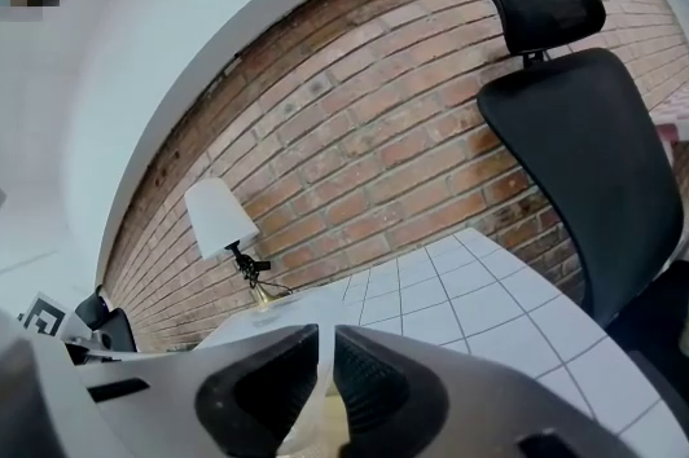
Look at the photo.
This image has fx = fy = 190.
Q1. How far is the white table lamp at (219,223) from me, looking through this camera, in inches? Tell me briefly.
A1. Roughly 16.5 inches from the viewpoint.

